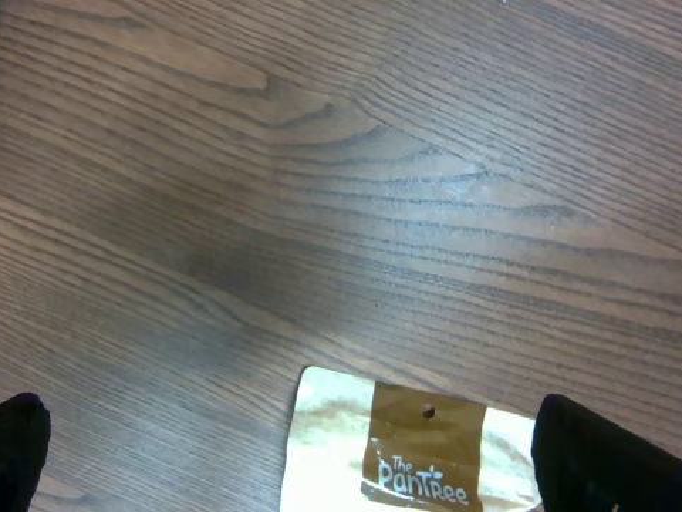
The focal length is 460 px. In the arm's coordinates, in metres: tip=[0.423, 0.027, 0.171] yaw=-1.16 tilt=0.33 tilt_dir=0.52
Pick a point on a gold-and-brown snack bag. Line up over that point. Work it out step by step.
Gold-and-brown snack bag: at (424, 448)
Spot straight below the gripper: (294, 277)
Gap right in the image ≈ 0.081 m
Gap up in the image ≈ -0.105 m
Image right, in the arm's axes = (cos(yaw), sin(yaw)) = (cos(-1.16), sin(-1.16)) = (0.399, -0.917)
Image up, in the arm's axes = (-sin(yaw), cos(yaw)) = (0.917, 0.399)
Move = gap right × image right + gap up × image up = 0.081 × (0.399, -0.917) + (-0.105) × (0.917, 0.399) = (-0.064, -0.116) m
Goal = tip + move = (0.423, 0.027) + (-0.064, -0.116) = (0.359, -0.089) m
Length of the move = √((-0.064)² + (-0.116)²) = 0.132 m
Lined up already (within 0.02 m)? 0.132 ≥ 0.02, so no
